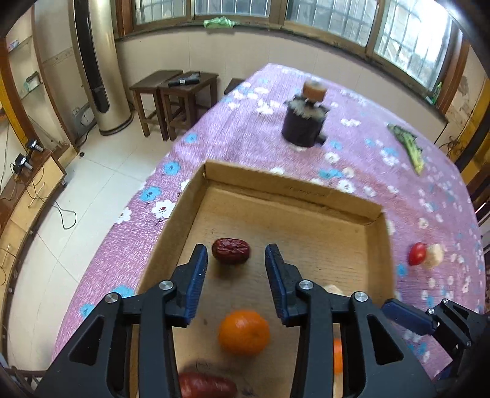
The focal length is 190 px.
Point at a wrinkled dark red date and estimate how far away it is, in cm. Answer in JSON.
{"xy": [230, 250], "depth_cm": 14.7}
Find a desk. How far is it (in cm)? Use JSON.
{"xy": [245, 137], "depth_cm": 25.3}
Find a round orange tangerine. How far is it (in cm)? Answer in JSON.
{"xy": [243, 332], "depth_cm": 10.0}
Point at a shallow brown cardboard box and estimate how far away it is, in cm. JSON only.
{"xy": [293, 196], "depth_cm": 18.3}
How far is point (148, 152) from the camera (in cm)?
129.8
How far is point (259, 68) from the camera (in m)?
1.02
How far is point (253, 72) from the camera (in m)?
1.05
